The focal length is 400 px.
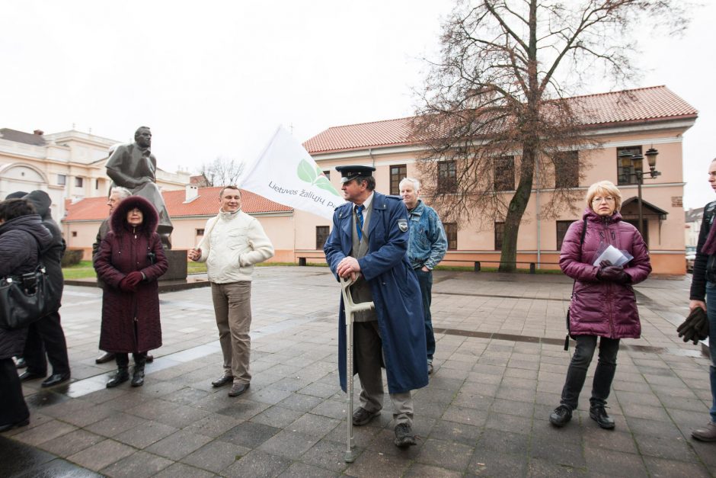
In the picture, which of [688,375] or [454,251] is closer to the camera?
[688,375]

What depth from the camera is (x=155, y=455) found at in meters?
2.75

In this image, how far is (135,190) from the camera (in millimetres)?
9711

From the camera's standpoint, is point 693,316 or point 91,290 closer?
point 693,316

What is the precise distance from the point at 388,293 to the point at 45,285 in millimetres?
2998

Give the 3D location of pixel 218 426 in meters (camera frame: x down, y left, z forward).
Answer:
(1.46, 1.08, 3.15)

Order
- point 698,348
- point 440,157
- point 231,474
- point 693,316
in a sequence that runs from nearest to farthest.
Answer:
point 231,474
point 693,316
point 698,348
point 440,157

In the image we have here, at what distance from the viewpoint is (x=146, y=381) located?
4.19 metres

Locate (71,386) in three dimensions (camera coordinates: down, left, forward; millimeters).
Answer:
(1472, 2858, 4031)

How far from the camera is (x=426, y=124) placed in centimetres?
1947

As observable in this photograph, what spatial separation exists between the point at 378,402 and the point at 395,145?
2703cm

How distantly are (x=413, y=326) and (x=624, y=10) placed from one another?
22470mm

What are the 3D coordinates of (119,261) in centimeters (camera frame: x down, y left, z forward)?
(23, 242, 412)

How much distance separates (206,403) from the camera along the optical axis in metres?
3.60

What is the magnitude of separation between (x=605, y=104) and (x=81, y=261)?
35.5 m

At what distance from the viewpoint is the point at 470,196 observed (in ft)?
66.7

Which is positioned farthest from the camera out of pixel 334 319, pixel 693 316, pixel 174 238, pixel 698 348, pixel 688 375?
pixel 174 238

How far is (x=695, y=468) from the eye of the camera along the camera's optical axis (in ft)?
8.28

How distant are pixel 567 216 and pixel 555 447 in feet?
79.4

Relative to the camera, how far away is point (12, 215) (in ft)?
11.5

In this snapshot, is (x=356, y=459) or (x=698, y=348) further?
(x=698, y=348)

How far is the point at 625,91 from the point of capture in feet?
63.3

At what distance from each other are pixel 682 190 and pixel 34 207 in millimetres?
27999
